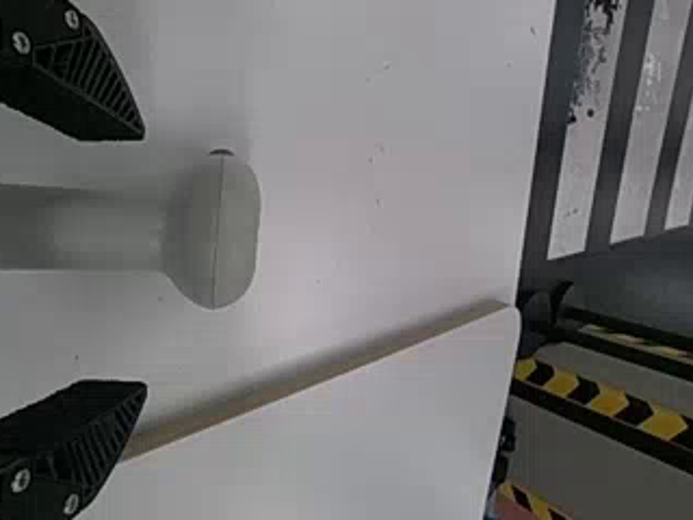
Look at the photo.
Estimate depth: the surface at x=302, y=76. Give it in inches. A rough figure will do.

~11 inches

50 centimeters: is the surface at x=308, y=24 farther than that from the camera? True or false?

False

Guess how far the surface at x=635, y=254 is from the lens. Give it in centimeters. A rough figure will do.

~308 centimeters

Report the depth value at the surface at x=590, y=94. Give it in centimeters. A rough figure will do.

~220 centimeters

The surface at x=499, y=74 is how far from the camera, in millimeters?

~400 millimeters

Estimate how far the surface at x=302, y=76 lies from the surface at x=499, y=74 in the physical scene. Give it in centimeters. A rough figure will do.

~21 centimeters

